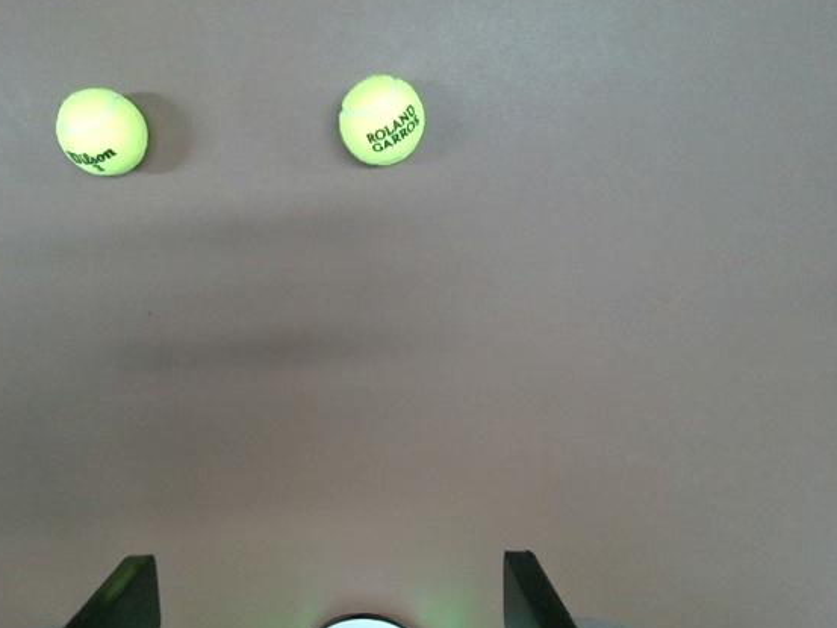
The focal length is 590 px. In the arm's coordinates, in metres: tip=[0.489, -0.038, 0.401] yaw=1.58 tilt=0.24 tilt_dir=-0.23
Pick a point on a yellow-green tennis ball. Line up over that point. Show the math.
Yellow-green tennis ball: pixel (102, 130)
Where the gripper would land: (378, 264)
Gap right in the picture ≈ -0.212 m
Gap up in the picture ≈ 0.119 m
Picture right, in the arm's axes = (cos(yaw), sin(yaw)) = (cos(1.58), sin(1.58)) = (-0.009, 1.000)
Picture up, in the arm's axes = (-sin(yaw), cos(yaw)) = (-1.000, -0.009)
Move = gap right · picture right + gap up · picture up = -0.212 · (-0.009, 1.000) + 0.119 · (-1.000, -0.009) = (-0.117, -0.213) m
Target = tip + move = (0.489, -0.038) + (-0.117, -0.213) = (0.372, -0.251) m
Length of the move = √((-0.117)² + (-0.213)²) = 0.243 m
Lined up before moving (within 0.02 m)? 0.243 ≥ 0.02, so no
